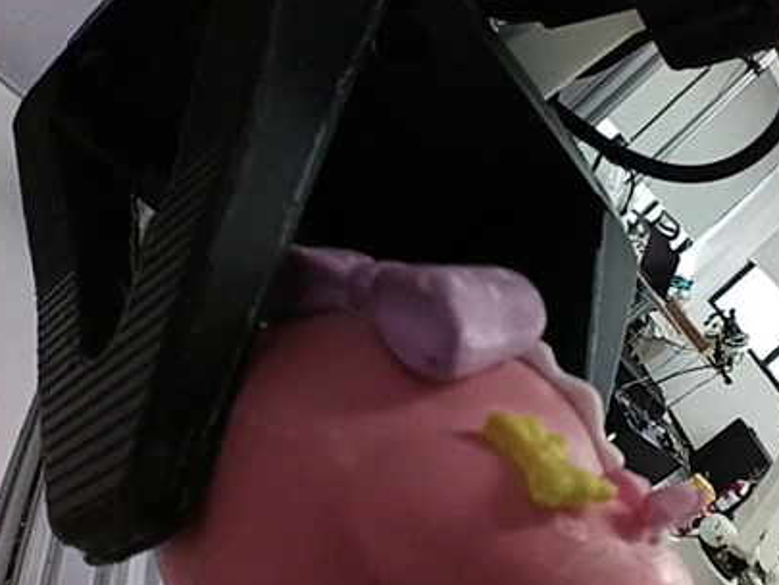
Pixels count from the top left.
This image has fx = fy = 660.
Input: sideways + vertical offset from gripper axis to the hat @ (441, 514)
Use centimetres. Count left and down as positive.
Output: (0.3, -4.7)
